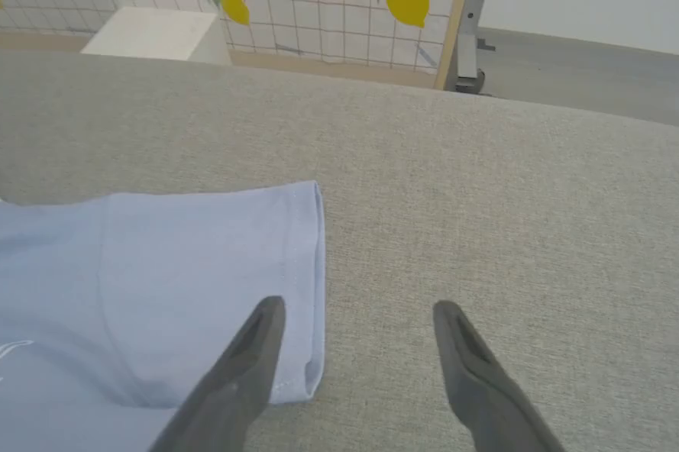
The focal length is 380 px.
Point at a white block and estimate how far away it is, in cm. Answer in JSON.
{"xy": [154, 34], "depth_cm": 72.8}
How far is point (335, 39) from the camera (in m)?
0.76
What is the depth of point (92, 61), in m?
0.32
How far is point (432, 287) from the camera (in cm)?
20.8
